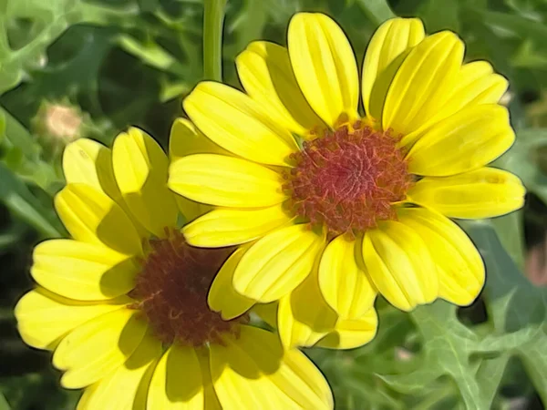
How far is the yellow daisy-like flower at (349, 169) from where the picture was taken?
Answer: About 0.156 m
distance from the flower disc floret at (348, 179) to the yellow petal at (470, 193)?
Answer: About 0.016 m
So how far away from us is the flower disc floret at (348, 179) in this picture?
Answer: About 0.156 m
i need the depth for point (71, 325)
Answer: About 0.156 m
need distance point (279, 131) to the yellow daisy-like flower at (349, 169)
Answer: About 0.010 m
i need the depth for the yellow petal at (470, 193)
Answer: About 0.147 m
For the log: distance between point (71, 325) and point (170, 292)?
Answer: About 0.013 m
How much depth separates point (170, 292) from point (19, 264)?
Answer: About 0.053 m
